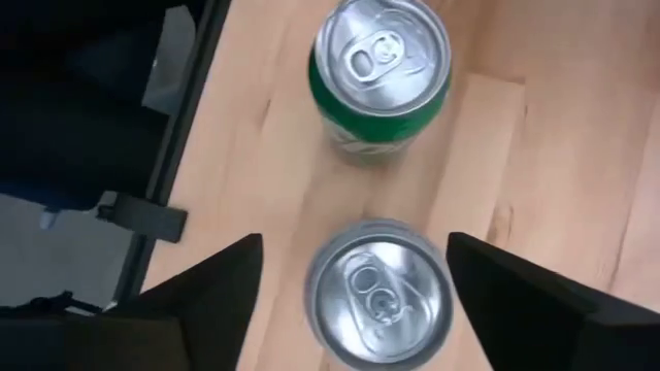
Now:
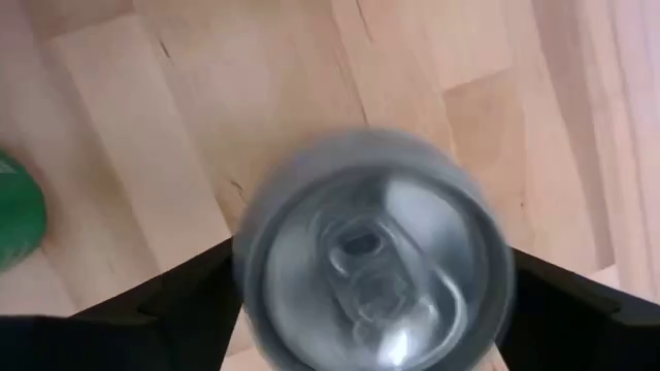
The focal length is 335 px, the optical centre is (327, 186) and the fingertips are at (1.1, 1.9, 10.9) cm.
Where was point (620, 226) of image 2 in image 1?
out of view
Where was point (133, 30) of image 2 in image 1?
[515, 94]
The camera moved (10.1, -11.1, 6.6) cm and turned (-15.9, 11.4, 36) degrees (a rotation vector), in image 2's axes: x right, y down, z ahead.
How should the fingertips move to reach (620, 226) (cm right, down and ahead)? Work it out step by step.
In image 1: out of view, so can't triangulate
Depth ≈ 22.3 cm
Right of the camera ≈ 19.8 cm
Down from the camera ≈ 2.7 cm
From the fingertips = (right, down, depth) - fingertips = (19.8, 2.7, 22.3) - (1.1, 1.9, 10.9) = (18.7, 0.8, 11.4) cm
Would closing now pinch that exact spot? no
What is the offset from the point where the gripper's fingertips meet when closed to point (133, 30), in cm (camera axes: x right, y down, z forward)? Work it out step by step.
In image 1: (515, 94)
Lens distortion: small
Corrected for the turn = (515, 94) rotated by (15.9, -11.4, -36) degrees = (337, -87)
Disparity in x = 337 - 133 = 204 px
Pixels from centre = 337 - 327 = 10 px
Depth = (focal length * move right - pixels from centre * move ahead) / disparity = (335 * 10.1 - 10 * 6.6) / 204 = (3383.5 - 66) / 204 = 3317.5 / 204 = 16.3 cm
Right of the camera ≈ -9.6 cm
Down from the camera ≈ -7.7 cm
From the fingertips = (right, down, depth) - fingertips = (-9.6, -7.7, 16.3) - (1.1, 1.9, 10.9) = (-10.7, -9.6, 5.4) cm
Would closing now pinch that exact spot? no
